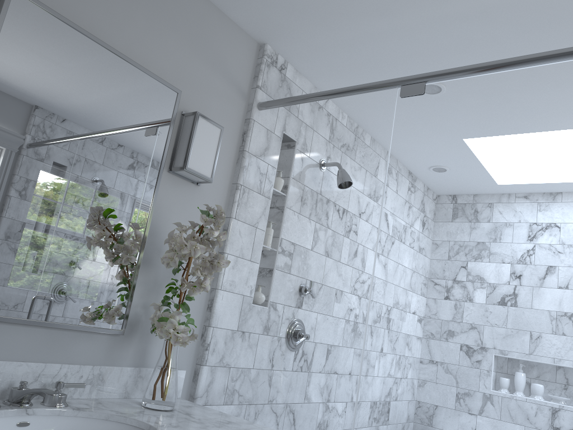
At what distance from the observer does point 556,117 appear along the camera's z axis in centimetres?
552

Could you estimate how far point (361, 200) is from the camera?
20.1 ft

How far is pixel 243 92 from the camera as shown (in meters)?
2.35

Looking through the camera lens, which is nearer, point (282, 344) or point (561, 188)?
point (282, 344)

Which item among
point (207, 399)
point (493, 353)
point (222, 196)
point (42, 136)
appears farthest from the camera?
point (493, 353)

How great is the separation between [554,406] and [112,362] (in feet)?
14.9

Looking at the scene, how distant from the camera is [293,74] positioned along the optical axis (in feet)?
8.55

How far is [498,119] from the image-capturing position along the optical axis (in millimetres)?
5796

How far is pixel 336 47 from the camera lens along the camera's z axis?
236cm

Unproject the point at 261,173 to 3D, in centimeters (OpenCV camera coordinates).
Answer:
(-31, -51, 611)

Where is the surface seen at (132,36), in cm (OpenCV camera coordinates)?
(-58, -67, 186)

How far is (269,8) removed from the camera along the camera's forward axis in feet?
7.08

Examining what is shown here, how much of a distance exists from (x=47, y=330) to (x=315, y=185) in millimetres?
4657

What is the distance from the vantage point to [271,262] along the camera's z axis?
546 centimetres

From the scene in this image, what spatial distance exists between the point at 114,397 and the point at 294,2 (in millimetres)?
1710

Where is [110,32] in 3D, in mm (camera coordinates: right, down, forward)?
(-633, -655, 1785)

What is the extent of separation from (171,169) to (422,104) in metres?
4.82

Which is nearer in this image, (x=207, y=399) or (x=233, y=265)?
(x=207, y=399)

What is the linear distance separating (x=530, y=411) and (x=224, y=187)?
4.21 metres

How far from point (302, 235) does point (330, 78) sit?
3.15 m

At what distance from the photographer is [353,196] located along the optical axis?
20.0 feet

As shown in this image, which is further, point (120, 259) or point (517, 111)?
point (517, 111)

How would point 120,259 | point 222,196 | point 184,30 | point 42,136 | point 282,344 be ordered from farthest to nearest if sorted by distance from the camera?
point 282,344
point 222,196
point 184,30
point 120,259
point 42,136
